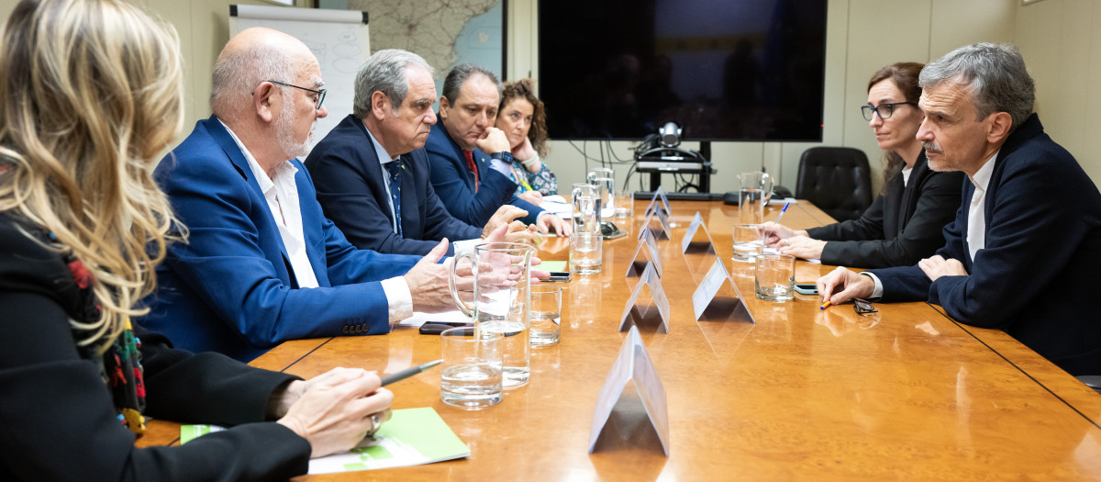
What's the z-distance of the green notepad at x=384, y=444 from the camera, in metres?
around 1.134 metres

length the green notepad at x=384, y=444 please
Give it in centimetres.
around 27.0 centimetres

